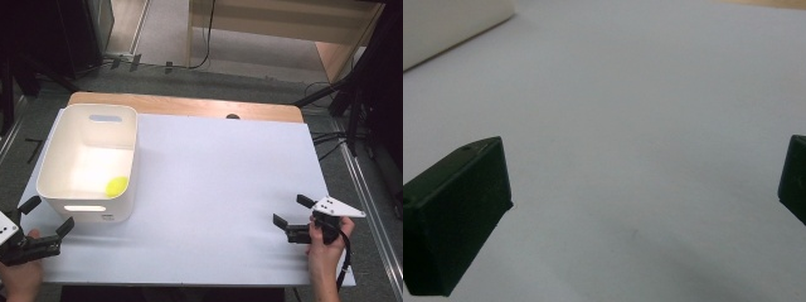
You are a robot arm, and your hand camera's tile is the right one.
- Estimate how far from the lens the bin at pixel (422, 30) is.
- The depth is 34.4 cm.
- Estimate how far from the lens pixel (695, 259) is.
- The depth is 13.3 cm.
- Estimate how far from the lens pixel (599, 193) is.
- The depth is 17.2 cm.
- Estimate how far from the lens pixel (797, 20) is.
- The depth is 28.2 cm.
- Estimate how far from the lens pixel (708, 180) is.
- The depth is 16.3 cm.
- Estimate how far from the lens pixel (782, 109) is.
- The depth is 19.2 cm.
